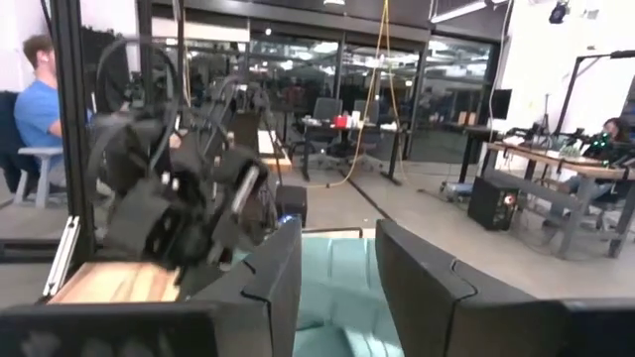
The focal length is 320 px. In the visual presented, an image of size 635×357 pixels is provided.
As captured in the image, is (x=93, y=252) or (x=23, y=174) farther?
(x=23, y=174)

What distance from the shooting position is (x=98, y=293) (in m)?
0.602

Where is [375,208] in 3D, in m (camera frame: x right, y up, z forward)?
(0.695, -0.379, 3.761)

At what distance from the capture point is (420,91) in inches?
206.55

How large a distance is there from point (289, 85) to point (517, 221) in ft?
11.781

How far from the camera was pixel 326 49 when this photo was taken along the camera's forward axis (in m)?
4.987

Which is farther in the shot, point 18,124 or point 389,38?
point 389,38

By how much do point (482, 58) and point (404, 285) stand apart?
6.061 meters

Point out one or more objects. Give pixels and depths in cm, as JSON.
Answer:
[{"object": "seated person", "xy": [36, 104], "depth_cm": 187.5}]

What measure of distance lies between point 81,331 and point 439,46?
581.8 centimetres

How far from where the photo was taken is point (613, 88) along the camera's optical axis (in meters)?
3.487

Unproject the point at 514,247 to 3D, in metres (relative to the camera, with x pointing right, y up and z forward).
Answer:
(1.906, -0.684, 3.076)

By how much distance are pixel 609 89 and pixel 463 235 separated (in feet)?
7.604

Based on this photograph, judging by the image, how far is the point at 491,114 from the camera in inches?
156.84

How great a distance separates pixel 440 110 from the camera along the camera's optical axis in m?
5.320

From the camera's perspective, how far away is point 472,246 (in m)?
3.016

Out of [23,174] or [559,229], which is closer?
[23,174]

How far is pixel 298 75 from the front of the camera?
5043mm
